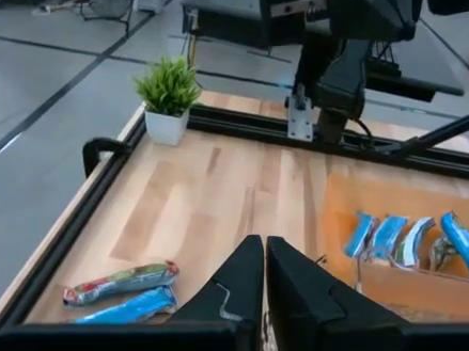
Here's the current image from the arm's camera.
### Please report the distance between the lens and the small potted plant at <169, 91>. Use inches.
Around 22.9in

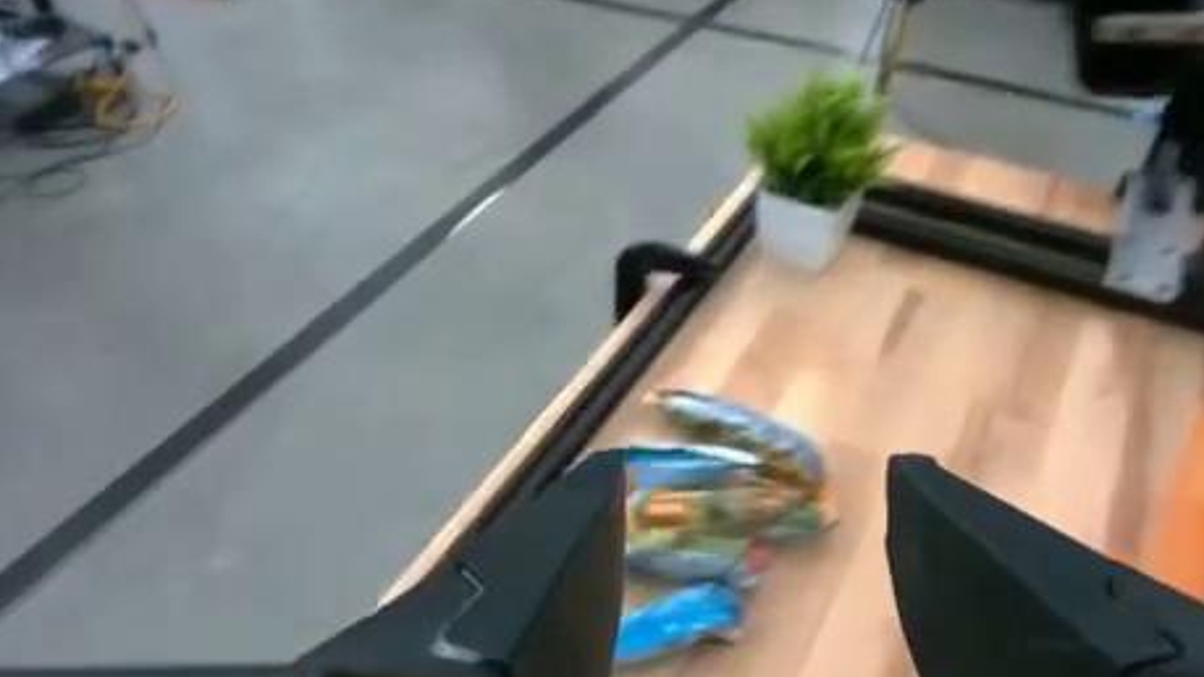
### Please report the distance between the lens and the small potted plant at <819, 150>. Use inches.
Around 24.6in

